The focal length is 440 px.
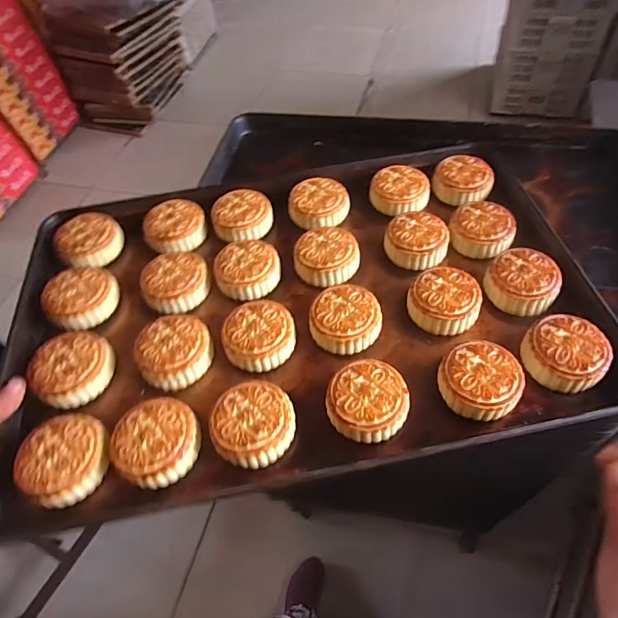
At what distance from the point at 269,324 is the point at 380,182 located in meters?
0.252

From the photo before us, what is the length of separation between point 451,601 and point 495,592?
0.122 m

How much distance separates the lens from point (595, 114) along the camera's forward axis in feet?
3.842

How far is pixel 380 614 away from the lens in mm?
1169

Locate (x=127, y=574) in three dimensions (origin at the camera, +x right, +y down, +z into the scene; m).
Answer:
(-0.516, 0.759, 1.243)

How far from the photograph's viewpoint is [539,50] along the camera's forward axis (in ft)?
6.858

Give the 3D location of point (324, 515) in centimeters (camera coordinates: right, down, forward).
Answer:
(4.8, 62.8, 129.6)

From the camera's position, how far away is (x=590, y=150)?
620mm

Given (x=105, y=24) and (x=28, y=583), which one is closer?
(x=28, y=583)

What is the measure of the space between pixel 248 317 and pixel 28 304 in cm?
24.9

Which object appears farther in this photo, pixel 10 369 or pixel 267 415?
pixel 10 369

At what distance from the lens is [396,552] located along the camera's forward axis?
1224mm

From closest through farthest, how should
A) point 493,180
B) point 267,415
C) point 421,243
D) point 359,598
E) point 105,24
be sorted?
point 267,415
point 421,243
point 493,180
point 359,598
point 105,24

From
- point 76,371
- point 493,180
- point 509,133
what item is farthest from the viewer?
point 509,133

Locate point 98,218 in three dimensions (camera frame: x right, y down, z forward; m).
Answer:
(-0.262, -0.113, 0.567)

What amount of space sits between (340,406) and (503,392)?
0.144 m

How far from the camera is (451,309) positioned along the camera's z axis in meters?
0.434

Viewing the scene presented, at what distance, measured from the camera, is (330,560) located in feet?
4.104

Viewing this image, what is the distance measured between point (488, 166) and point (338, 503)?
1.079 metres

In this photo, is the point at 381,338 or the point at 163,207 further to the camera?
the point at 163,207

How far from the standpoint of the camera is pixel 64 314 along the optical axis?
48.0cm

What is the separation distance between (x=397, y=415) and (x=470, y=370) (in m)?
0.080

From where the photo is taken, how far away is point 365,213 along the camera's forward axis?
22.53 inches
